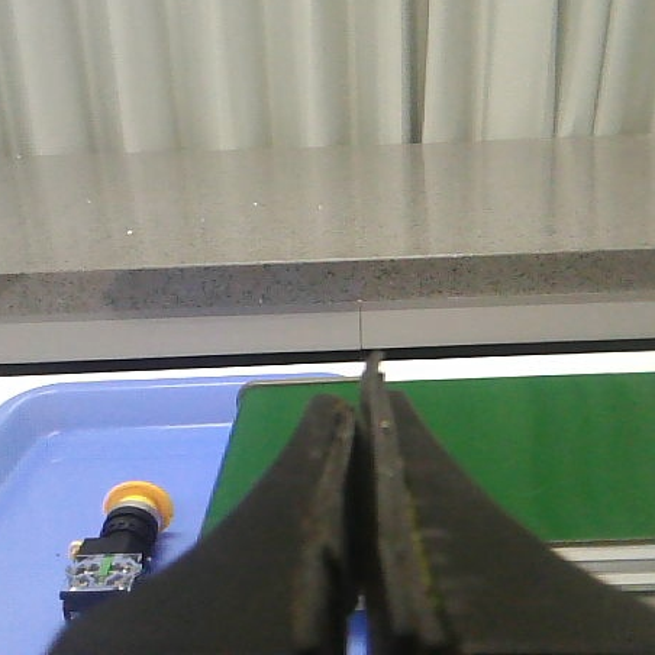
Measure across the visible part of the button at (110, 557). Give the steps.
Real span ≈ 8.2 cm
Edges: (65, 620), (160, 488)
Span in pixels = √((160 − 65)² + (620 − 488)²) = 163 px
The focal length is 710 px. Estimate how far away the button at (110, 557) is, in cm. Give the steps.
Distance = focal length × real span / span in pixels = 710 × 8.2 / 163 = 35.7 cm
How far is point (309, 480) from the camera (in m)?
0.089
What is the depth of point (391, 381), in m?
0.443
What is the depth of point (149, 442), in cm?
51.3
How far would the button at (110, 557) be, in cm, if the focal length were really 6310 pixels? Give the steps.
Distance = focal length × real span / span in pixels = 6310 × 8.2 / 163 = 317.4 cm
